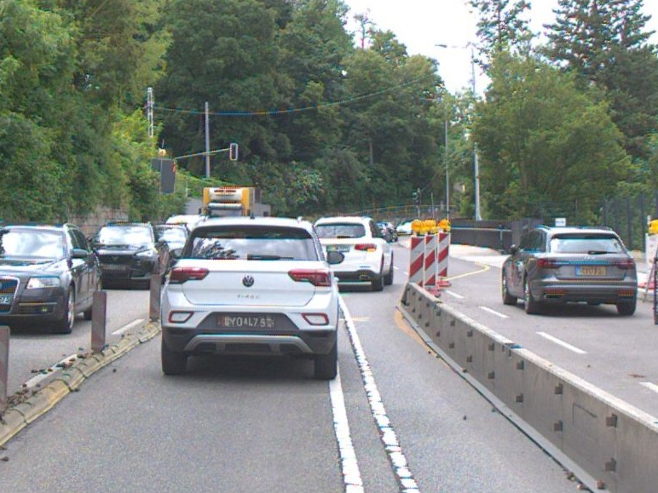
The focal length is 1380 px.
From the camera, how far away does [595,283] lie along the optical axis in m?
22.9

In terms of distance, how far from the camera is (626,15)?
8016 centimetres

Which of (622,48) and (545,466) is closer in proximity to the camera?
(545,466)

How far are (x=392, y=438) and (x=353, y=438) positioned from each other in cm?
29

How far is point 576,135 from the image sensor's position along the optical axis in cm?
6042

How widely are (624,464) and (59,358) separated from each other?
851 cm

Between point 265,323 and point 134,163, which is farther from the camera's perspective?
point 134,163

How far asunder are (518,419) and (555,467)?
7.23ft

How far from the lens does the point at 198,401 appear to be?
471 inches

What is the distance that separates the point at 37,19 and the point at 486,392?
24.5 metres

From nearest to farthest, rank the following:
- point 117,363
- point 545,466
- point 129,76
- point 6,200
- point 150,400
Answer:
1. point 545,466
2. point 150,400
3. point 117,363
4. point 6,200
5. point 129,76

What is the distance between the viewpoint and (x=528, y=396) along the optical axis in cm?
1110

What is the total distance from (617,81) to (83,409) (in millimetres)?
70289

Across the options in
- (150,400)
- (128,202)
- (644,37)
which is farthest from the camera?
(644,37)

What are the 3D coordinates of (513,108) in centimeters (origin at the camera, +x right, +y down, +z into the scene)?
(804, -576, 6103)

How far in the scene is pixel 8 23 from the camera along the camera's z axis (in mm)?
31665

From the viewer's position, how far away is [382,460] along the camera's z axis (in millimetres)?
9185

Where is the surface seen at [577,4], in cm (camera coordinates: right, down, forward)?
(1429, -1333, 8074)

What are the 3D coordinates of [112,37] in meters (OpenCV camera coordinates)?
(-7.43, -6.84, 46.81)

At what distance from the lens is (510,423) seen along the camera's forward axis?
1092 centimetres

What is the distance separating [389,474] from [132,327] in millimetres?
11774

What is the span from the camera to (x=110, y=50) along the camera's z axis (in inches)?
1815
